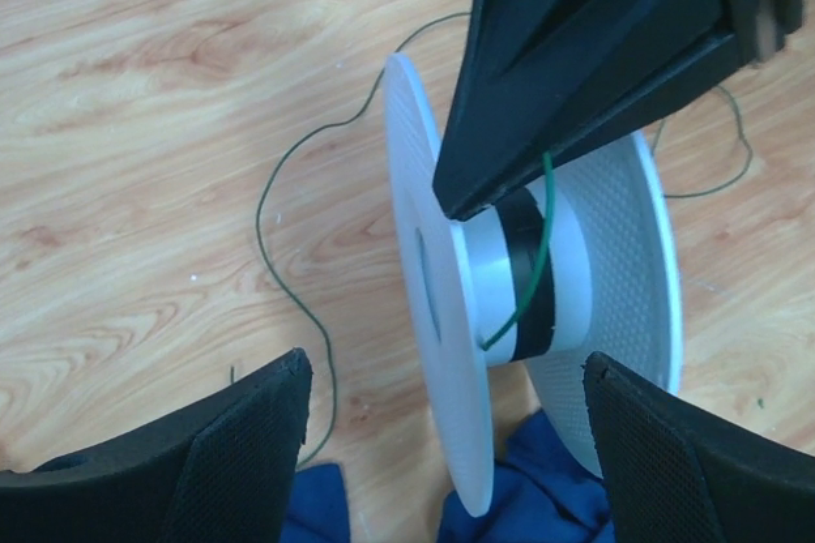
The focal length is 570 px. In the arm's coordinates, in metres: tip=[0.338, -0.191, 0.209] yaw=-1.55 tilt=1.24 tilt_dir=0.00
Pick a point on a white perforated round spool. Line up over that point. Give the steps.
White perforated round spool: at (630, 253)
Where the gripper would land: (423, 441)
Error right in the image ≈ 0.064 m
Error up in the image ≈ 0.047 m
Image right, in the arm's axes = (cos(yaw), sin(yaw)) = (cos(-1.55), sin(-1.55)) = (0.021, -1.000)
Image up, in the arm's axes = (-sin(yaw), cos(yaw)) = (1.000, 0.021)
Move = error right × image right + error up × image up = 0.064 × (0.021, -1.000) + 0.047 × (1.000, 0.021) = (0.048, -0.063) m
Goal = tip + move = (0.338, -0.191) + (0.048, -0.063) = (0.386, -0.254) m
Length of the move = √(0.048² + (-0.063)²) = 0.079 m
Lined up already (within 0.02 m)? 0.079 ≥ 0.02, so no
